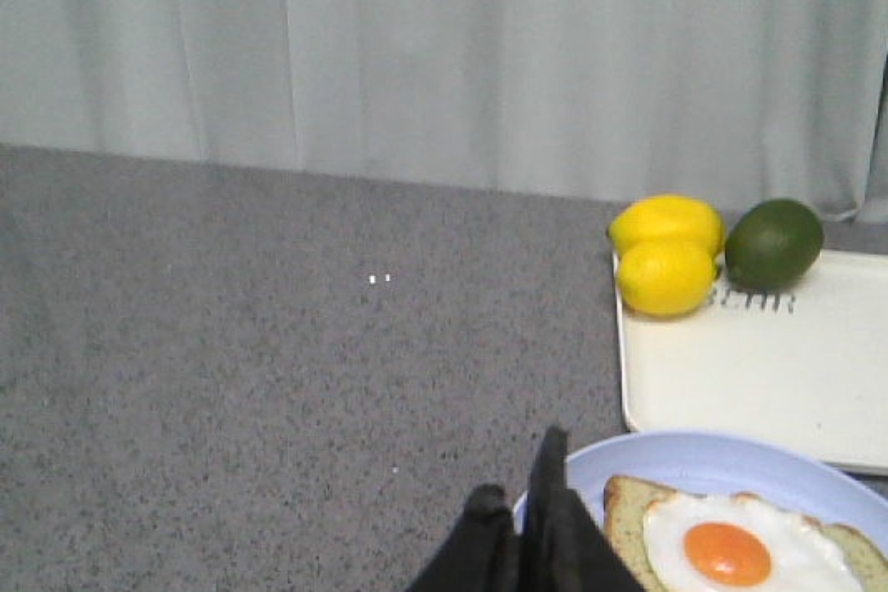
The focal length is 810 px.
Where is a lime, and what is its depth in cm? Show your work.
Position in the image: (774, 243)
Edges: (725, 244), (822, 244)
Span in pixels = 822 - 725 = 97 px
Actual span: about 7.1 cm
Depth = focal length * actual span / span in pixels = 810 * 7.1 / 97 = 59.3 cm
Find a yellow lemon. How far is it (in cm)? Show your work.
Position in the image: (667, 276)
Edges: (616, 278), (714, 278)
Span in pixels = 714 - 616 = 98 px
Actual span: about 7.1 cm
Depth = focal length * actual span / span in pixels = 810 * 7.1 / 98 = 58.7 cm
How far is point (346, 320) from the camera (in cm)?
57.5
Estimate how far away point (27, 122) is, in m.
0.75
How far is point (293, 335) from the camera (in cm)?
55.5
